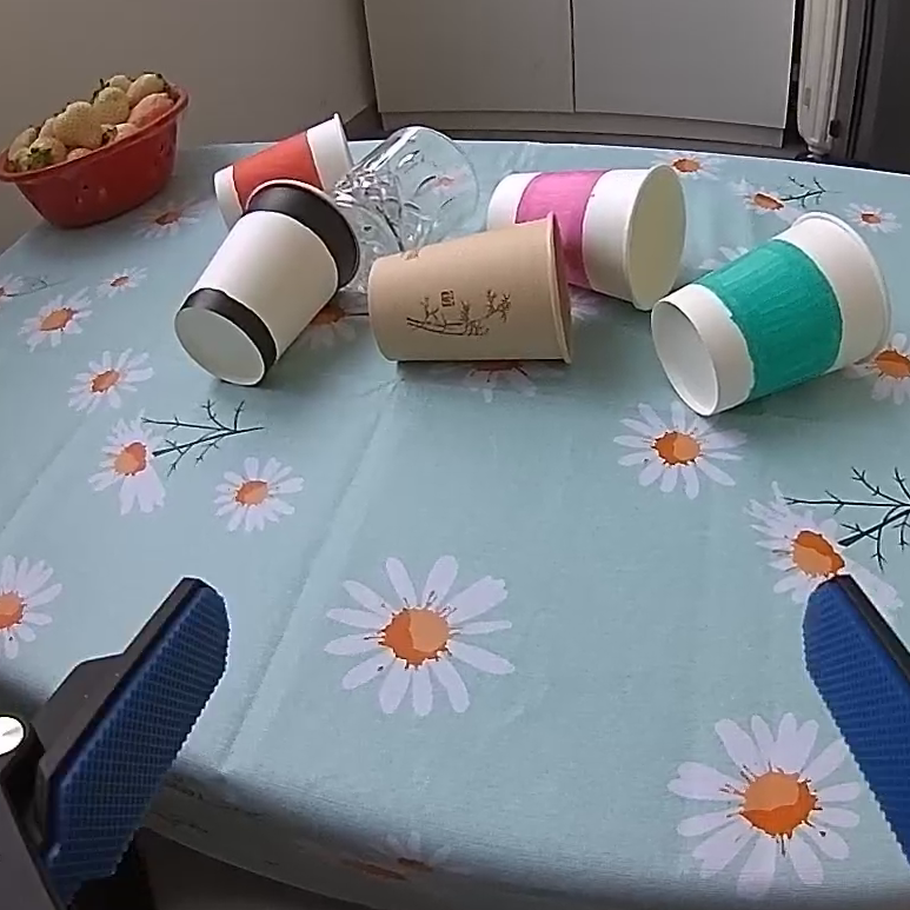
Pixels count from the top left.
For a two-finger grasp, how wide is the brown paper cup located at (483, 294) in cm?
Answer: Looks like 5.6 cm.
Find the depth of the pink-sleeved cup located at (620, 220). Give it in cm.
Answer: 33.8 cm, roughly.
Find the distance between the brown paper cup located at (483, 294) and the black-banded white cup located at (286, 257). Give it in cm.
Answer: I'd say 10.7 cm.
